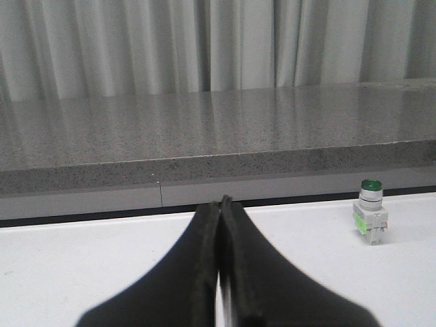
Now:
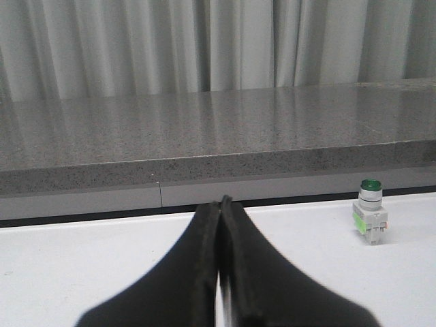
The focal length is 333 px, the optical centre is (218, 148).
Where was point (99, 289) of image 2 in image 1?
[99, 289]
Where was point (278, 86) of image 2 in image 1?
[279, 86]
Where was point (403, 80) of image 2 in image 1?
[404, 80]
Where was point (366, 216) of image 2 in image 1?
[366, 216]
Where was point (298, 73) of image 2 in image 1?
[298, 74]
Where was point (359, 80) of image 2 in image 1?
[360, 80]
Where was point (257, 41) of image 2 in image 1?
[257, 41]
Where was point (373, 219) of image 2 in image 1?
[374, 219]
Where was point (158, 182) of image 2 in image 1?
[158, 182]
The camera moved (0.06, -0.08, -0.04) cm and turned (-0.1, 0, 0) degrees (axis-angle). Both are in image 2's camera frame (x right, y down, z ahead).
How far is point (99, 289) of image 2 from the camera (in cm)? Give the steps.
In image 1: (99, 289)
Lens distortion: small
Without the rotation = (99, 289) rotated by (0.1, 0, 0) degrees = (99, 288)
Disparity in y = 288 − 289 = -1 px, too small to triangulate
Depth ≈ 39.1 cm
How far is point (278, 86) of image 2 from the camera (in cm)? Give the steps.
In image 1: (279, 86)
Lens distortion: small
Without the rotation = (279, 86) rotated by (0.1, 0, 0) degrees = (279, 85)
Disparity in x = 279 − 278 = 1 px, too small to triangulate
Depth ≈ 112.3 cm
